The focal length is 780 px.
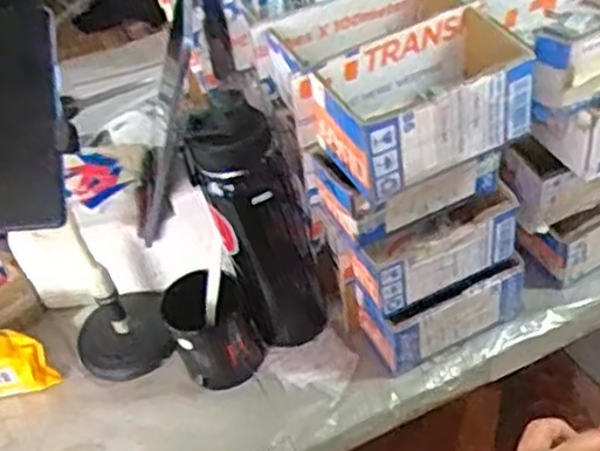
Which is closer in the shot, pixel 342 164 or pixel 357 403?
pixel 342 164

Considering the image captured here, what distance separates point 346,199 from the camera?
0.656 meters

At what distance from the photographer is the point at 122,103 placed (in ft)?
4.105

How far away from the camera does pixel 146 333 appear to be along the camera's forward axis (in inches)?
32.94

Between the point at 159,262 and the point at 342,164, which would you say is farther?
the point at 159,262

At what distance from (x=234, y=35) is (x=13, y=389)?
1.406ft

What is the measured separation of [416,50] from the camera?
2.141ft

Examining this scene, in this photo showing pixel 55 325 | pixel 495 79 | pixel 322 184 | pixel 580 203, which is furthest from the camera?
pixel 55 325

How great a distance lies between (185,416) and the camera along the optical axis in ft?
2.644

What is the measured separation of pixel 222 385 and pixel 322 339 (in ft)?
0.376

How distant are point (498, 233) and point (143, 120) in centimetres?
61.1

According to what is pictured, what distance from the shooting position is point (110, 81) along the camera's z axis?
52.55 inches

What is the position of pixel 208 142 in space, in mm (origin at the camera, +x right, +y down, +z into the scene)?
(-75, -68, 673)

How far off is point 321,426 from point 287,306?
0.136m

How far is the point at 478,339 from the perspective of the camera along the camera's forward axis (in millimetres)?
794

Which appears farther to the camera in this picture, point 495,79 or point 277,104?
point 277,104

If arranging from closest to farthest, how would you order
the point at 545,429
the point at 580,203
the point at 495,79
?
1. the point at 545,429
2. the point at 495,79
3. the point at 580,203

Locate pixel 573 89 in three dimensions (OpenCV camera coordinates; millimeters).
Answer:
(227, -112, 639)

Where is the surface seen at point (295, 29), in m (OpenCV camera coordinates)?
(-0.002, -0.165, 0.684)

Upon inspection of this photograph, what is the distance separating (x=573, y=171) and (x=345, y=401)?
1.028 feet

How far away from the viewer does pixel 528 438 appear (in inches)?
20.01

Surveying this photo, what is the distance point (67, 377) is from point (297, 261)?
28.1 centimetres

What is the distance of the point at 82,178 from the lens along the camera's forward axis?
2.957ft
